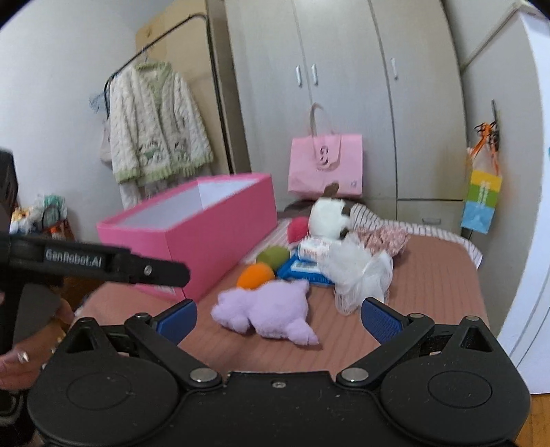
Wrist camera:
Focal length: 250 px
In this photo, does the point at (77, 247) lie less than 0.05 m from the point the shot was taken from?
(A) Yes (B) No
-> (B) No
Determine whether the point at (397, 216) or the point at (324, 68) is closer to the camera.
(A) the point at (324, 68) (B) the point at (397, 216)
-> (A) the point at (324, 68)
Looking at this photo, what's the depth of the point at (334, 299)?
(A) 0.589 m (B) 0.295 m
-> (B) 0.295 m
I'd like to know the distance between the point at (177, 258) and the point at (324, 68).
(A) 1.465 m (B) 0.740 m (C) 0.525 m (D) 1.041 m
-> (D) 1.041 m
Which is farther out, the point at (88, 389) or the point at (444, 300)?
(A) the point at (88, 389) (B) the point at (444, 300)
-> (B) the point at (444, 300)
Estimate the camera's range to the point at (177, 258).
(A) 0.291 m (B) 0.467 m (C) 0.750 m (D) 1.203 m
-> (A) 0.291 m
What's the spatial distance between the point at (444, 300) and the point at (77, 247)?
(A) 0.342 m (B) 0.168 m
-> (A) 0.342 m
